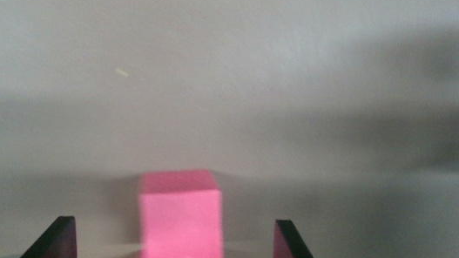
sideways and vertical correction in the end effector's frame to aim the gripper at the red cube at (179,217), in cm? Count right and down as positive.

-0.2, 2.4

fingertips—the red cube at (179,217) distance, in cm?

8.4

